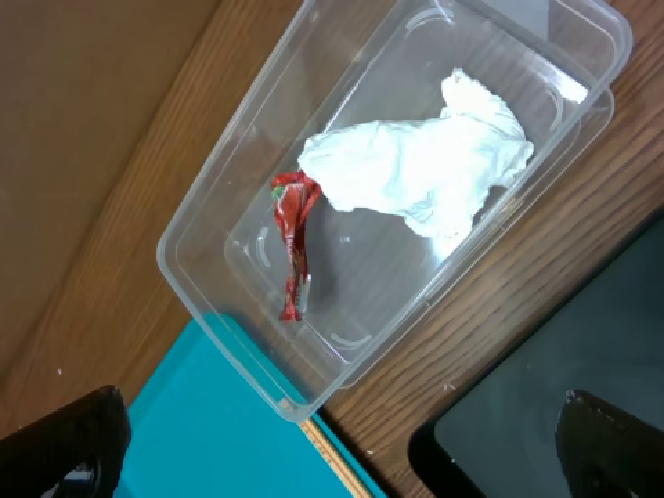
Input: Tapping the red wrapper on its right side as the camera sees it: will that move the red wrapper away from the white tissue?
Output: yes
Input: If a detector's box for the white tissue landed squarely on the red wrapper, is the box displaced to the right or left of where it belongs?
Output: left
